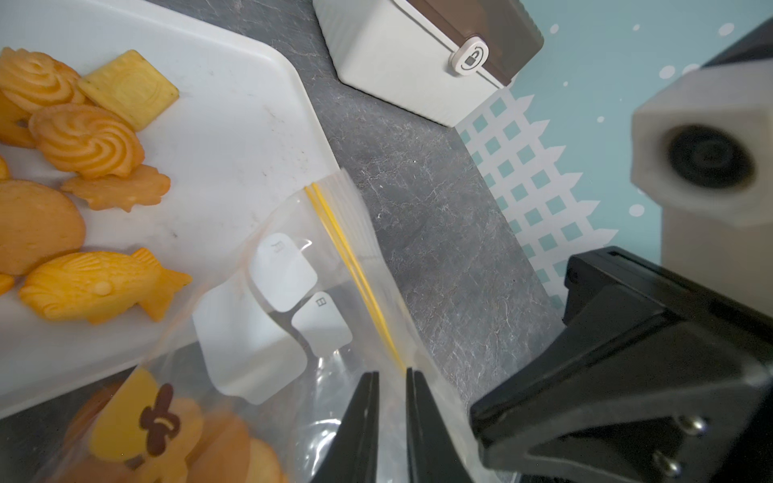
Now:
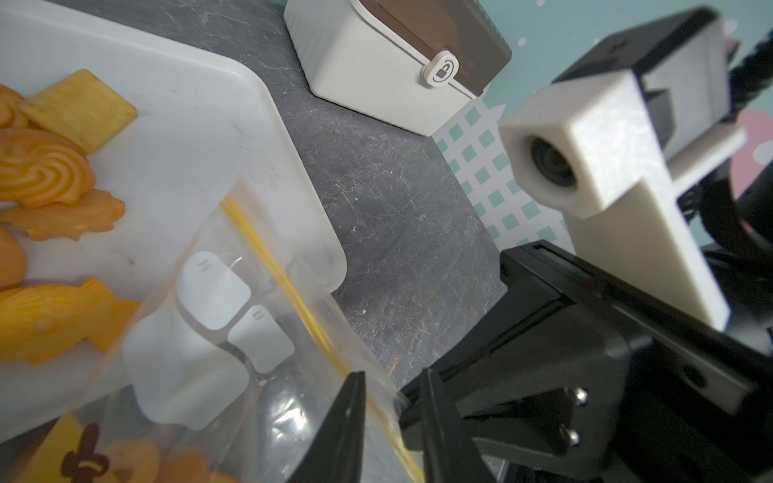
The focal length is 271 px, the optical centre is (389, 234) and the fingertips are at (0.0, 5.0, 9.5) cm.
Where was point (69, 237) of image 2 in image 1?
[122, 208]
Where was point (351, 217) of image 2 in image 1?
[376, 204]
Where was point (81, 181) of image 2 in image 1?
[132, 156]
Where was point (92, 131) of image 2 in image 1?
[140, 109]
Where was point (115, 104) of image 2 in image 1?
[160, 85]
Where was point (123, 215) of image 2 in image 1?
[169, 190]
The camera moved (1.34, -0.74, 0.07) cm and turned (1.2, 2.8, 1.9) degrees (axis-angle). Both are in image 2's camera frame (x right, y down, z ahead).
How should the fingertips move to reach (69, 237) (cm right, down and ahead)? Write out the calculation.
Same point in image 1: (122, 208)
Lens distortion: small
With the camera's turn undone = (122, 208) rotated by (-1.2, -2.8, -1.9) degrees = (94, 222)
Parallax in x = 94 - 69 = 25 px
Pixels from centre = 94 - 389 = -295 px
Depth = (focal length * move right - pixels from centre * move ahead) / parallax = (271 * 1.34 - (-295) * 0.07) / 25 = (363.14 - (-20.65)) / 25 = 383.79 / 25 = 15.4 cm
Right of the camera = (x - centre x) * depth / focal length = (69 - 389) * 15.4 / 271 = -18.2 cm
Down from the camera = (y - centre y) * depth / focal length = (237 - 234) * 15.4 / 271 = 0.2 cm
From the fingertips = (right, down, depth) - fingertips = (-18.2, 0.2, 15.4) - (0.0, 5.0, 9.5) = (-18.2, -4.8, 5.9) cm
Would closing now pinch that exact spot? no
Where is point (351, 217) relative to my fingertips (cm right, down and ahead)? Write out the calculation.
Same point in image 1: (376, 204)
Lens distortion: small
With the camera's turn undone = (376, 204) rotated by (-1.2, -2.8, -1.9) degrees = (362, 210)
Parallax in x = 362 - 351 = 11 px
Pixels from centre = 362 - 389 = -27 px
Depth = (focal length * move right - pixels from centre * move ahead) / parallax = (271 * 1.34 - (-27) * 0.07) / 11 = (363.14 - (-1.89)) / 11 = 365.03 / 11 = 33.2 cm
Right of the camera: about -4.7 cm
Down from the camera: about -1.9 cm
From the fingertips = (right, down, depth) - fingertips = (-4.7, -1.9, 33.2) - (0.0, 5.0, 9.5) = (-4.7, -6.9, 23.7) cm
Would closing now pinch that exact spot? no
